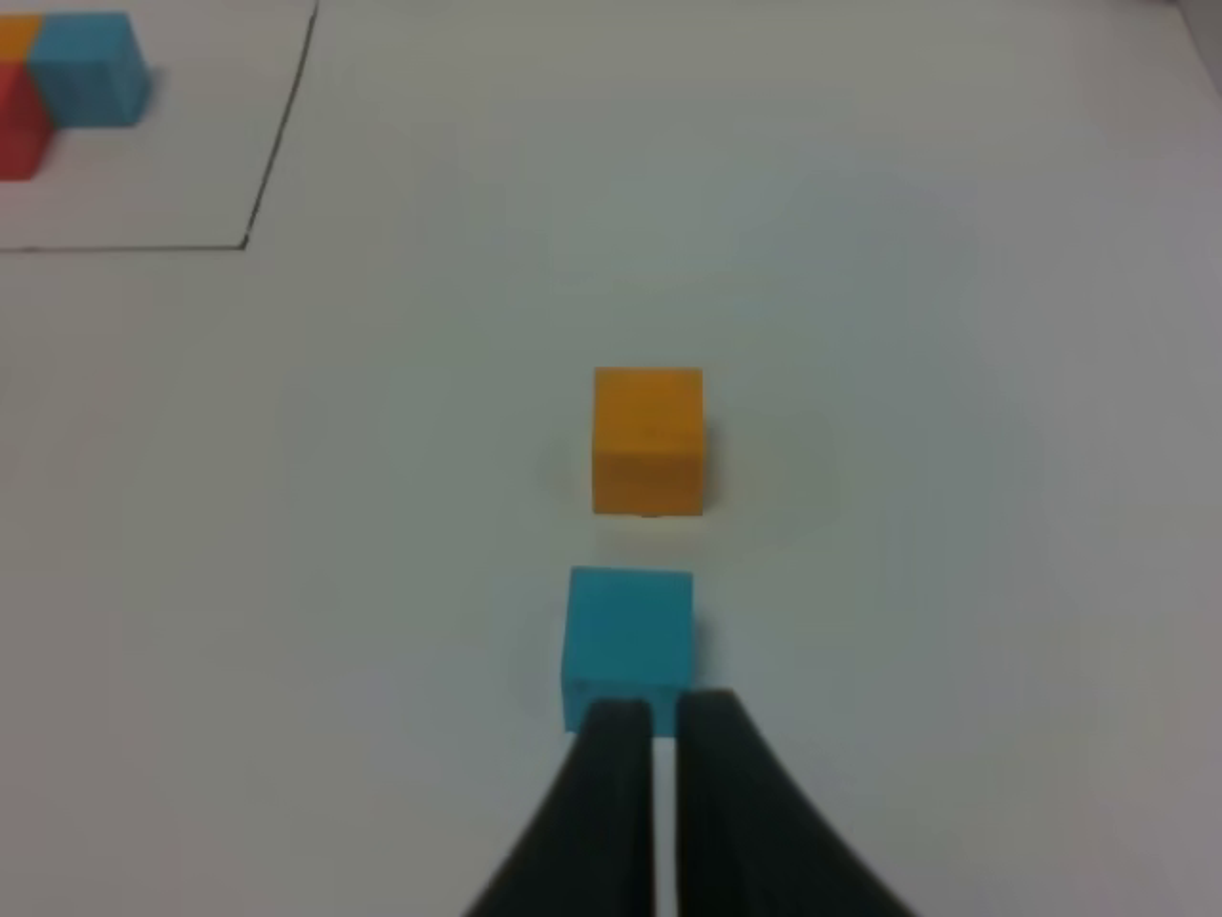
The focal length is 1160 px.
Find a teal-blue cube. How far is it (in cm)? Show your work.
Pixel: (631, 629)
Endpoints: (564, 648), (692, 654)
Apparent span = √((692 - 564)² + (654 - 648)²) = 128 px
Actual span ≈ 4.0 cm
Distance = focal length × actual span / apparent span = 1160 × 4.0 / 128 = 36.2 cm
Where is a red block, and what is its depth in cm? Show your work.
Pixel: (27, 128)
Endpoints: (26, 71), (26, 178)
Apparent span = 178 - 71 = 107 px
Actual span ≈ 5.0 cm
Distance = focal length × actual span / apparent span = 1160 × 5.0 / 107 = 54.2 cm
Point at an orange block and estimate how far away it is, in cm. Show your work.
Pixel: (646, 409)
Endpoints: (648, 369), (648, 514)
Apparent span = 514 - 369 = 145 px
Actual span ≈ 5.5 cm
Distance = focal length × actual span / apparent span = 1160 × 5.5 / 145 = 44.0 cm
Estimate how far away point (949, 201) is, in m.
0.553
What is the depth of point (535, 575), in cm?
42.6
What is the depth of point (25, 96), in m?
0.554
